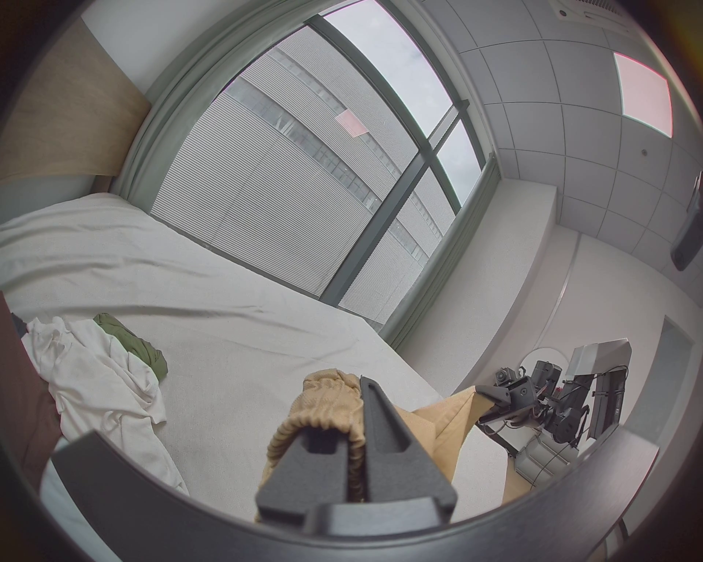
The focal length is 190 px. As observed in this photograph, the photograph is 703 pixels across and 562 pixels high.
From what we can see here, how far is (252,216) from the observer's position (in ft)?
3.416

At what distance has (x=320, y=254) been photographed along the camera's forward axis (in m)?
1.398

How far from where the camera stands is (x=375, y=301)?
5.739 ft

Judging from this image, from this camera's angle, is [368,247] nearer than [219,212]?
No

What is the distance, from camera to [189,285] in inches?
19.28

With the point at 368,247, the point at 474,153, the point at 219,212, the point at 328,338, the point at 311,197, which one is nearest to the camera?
the point at 328,338

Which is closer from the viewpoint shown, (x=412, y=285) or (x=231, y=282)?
(x=231, y=282)

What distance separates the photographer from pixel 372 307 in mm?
1753

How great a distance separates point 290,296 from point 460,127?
2.405 metres

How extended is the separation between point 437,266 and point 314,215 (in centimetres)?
130.8

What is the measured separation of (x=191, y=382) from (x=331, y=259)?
127.2 cm

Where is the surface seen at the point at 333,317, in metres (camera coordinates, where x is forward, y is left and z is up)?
(1.186, 0.110, -0.233)

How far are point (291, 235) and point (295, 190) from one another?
294 millimetres

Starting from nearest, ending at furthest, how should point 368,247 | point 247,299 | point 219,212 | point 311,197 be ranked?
point 247,299, point 219,212, point 311,197, point 368,247

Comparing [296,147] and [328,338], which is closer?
[328,338]

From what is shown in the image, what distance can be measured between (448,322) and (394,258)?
36.01 inches

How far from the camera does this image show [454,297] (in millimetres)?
1899

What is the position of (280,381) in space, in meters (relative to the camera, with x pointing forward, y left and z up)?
(0.421, 0.175, -0.251)

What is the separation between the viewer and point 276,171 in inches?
39.94

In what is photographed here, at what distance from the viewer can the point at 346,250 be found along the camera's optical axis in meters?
1.514

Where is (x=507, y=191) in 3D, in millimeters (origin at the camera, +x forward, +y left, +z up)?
(1847, -2008, 1129)

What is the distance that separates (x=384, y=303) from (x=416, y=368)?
79.5 cm

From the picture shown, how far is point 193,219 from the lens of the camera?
33.51 inches
